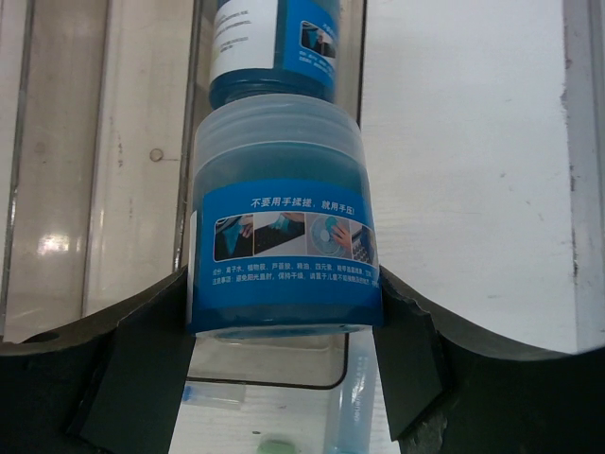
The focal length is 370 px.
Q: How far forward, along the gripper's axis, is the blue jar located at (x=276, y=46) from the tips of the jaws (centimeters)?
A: About 8.5 centimeters
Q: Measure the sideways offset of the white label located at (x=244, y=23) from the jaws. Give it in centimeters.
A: Left by 2.1 centimeters
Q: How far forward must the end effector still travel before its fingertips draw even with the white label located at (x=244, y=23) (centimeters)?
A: About 9.7 centimeters
